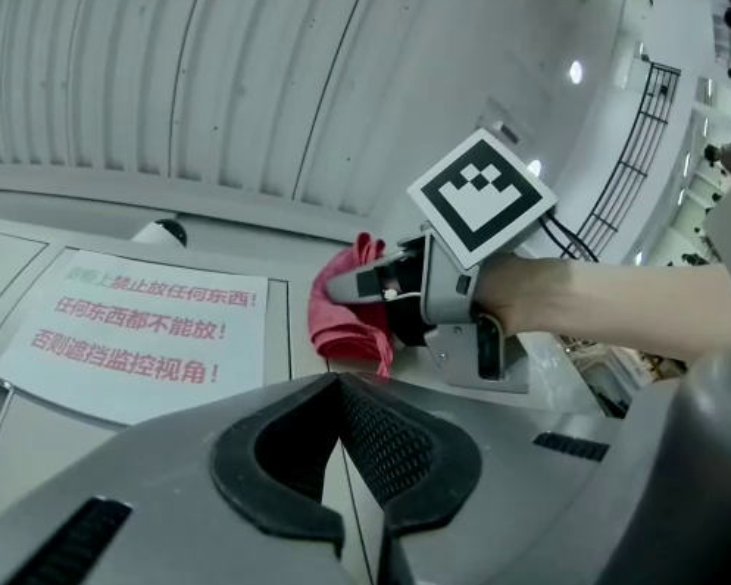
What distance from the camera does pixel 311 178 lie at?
111.5 centimetres

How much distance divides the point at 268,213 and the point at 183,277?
38.63 inches

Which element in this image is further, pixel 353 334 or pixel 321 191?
pixel 321 191

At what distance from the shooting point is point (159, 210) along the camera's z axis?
2.544 ft

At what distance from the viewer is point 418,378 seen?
210 mm

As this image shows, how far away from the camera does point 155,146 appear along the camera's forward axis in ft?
2.245

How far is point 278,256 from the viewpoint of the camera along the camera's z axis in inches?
38.49

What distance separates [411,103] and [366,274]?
1.271 metres

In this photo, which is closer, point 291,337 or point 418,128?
point 291,337

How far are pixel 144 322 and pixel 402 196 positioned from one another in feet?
3.786

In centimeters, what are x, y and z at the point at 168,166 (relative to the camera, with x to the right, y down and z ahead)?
(-104.1, -65.6, 78.4)

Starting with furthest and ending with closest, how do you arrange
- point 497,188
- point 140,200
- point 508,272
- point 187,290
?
point 140,200 > point 187,290 > point 508,272 > point 497,188

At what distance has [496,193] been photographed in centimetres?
10.6

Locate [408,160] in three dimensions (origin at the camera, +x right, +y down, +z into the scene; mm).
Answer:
(237, -669, 1024)

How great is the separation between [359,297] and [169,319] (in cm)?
15.5

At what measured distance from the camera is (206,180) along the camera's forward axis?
91.9 cm

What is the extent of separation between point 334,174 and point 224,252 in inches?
29.08

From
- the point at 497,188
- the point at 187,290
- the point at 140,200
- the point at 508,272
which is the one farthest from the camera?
the point at 140,200

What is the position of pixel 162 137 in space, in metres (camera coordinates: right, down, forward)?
(-1.016, -0.774, 0.672)

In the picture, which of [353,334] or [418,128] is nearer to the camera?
[353,334]

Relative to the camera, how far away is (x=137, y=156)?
67.1cm

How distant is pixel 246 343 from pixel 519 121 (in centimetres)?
502.0

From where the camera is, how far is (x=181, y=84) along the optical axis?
0.541 m
